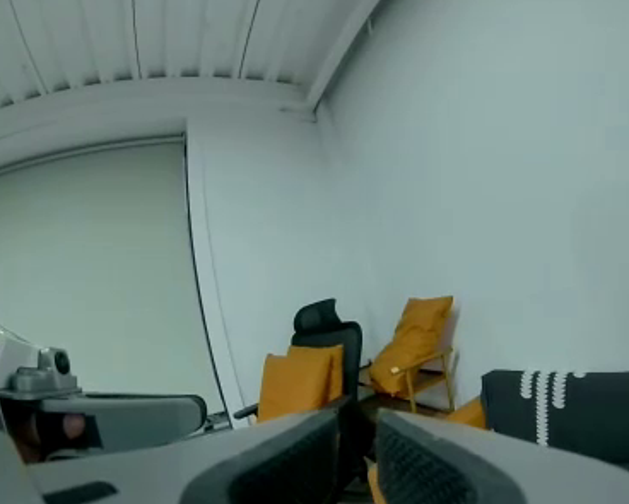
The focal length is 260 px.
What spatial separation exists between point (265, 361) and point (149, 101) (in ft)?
6.177

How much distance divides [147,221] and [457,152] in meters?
1.817

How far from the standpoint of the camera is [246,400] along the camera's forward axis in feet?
4.258

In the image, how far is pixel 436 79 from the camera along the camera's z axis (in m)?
1.051

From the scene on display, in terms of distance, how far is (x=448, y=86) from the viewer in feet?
3.264

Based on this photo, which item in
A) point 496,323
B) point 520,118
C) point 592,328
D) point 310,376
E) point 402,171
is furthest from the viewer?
point 402,171

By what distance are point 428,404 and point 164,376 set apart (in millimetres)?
1511

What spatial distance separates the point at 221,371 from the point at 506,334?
1.409 m

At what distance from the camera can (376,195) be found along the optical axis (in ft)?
5.043

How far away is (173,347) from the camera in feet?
4.607

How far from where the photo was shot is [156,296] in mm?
1477

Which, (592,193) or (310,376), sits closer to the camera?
(592,193)

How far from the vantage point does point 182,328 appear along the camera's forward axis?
57.20 inches

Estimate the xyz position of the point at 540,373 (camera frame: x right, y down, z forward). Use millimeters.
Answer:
(800, 418, 641)

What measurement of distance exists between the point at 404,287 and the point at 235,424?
1.218 meters

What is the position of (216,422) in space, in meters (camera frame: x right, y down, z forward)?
(-0.624, 0.994, 1.329)

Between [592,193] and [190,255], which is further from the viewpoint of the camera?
[190,255]

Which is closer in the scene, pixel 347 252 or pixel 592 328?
pixel 592 328

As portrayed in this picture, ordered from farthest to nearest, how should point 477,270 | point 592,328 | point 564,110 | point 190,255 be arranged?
1. point 190,255
2. point 477,270
3. point 564,110
4. point 592,328

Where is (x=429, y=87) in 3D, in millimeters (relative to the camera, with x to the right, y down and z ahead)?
(527, -820, 1096)

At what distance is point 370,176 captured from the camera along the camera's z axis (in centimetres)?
159.7

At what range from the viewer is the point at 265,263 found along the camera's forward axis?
5.158ft

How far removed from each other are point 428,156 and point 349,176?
2.367 ft
